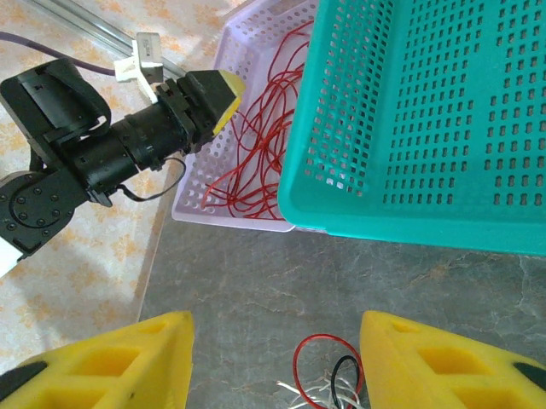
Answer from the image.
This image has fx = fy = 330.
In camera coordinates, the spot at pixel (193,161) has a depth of 50.4 centimetres.
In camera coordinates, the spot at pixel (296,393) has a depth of 35.3 centimetres.
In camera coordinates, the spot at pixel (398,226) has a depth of 21.4 centimetres.
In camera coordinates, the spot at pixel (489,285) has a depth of 26.0 centimetres.
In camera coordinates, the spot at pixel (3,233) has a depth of 26.2 centimetres.
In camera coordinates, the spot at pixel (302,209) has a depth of 28.7 centimetres.
